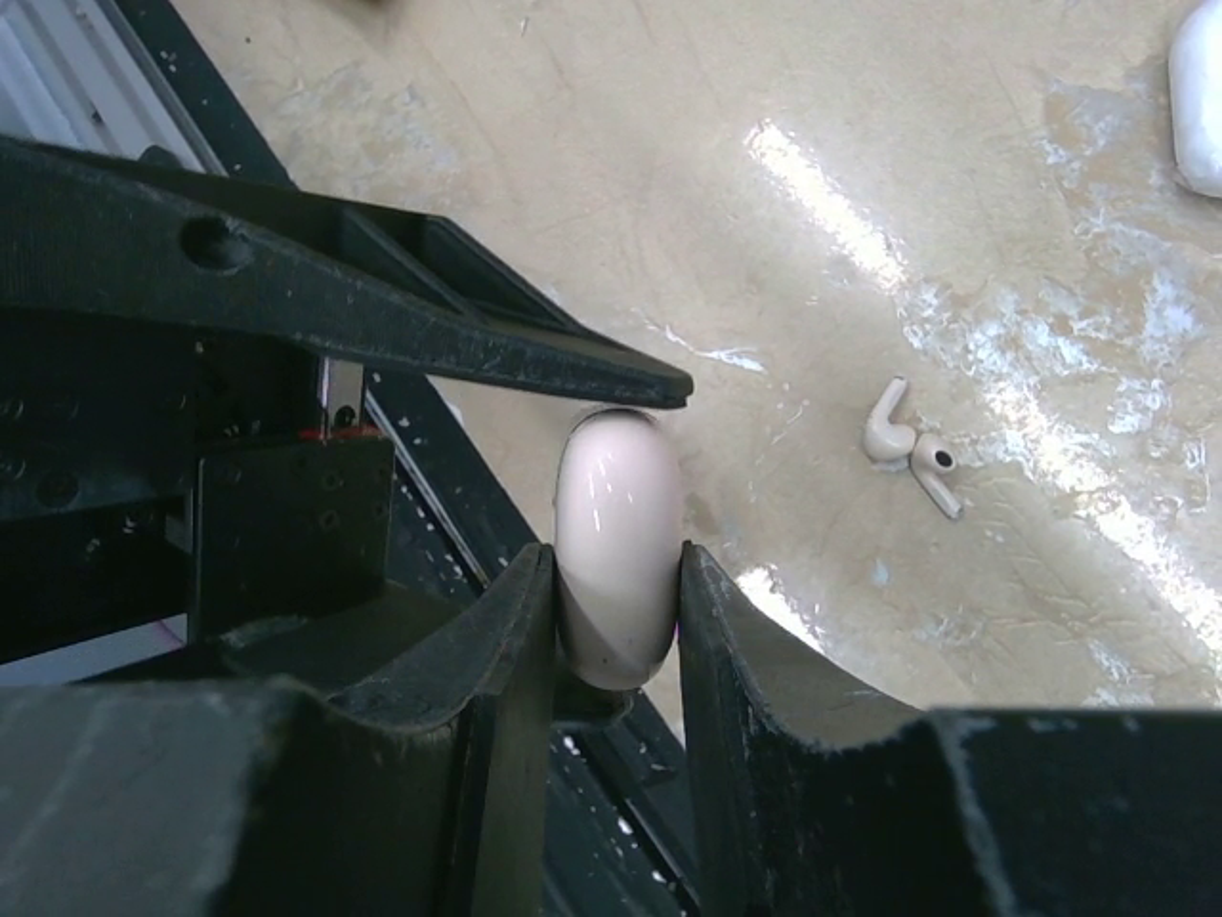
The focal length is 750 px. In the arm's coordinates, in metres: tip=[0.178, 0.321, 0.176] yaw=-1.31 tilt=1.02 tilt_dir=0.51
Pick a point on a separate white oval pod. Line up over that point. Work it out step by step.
Separate white oval pod: at (617, 486)
Where the gripper would land: (775, 551)
Offset right in the picture ≈ 0.009 m (measured in the arm's xy plane; from this camera angle, the point appears left of the landing spot)
Offset up in the picture ≈ 0.013 m
Picture right, in the arm's axes = (cos(yaw), sin(yaw)) = (cos(-1.31), sin(-1.31)) = (0.258, -0.966)
Picture up, in the arm's axes = (-sin(yaw), cos(yaw)) = (0.966, 0.258)
Move = offset right * picture right + offset up * picture up = 0.009 * (0.258, -0.966) + 0.013 * (0.966, 0.258) = (0.015, -0.005) m
New position = tip + move = (0.178, 0.321) + (0.015, -0.005) = (0.193, 0.316) m
Length of the move = sqrt(0.015^2 + (-0.005)^2) = 0.016 m
Already lined up (within 0.02 m)? 0.016 < 0.02, so yes
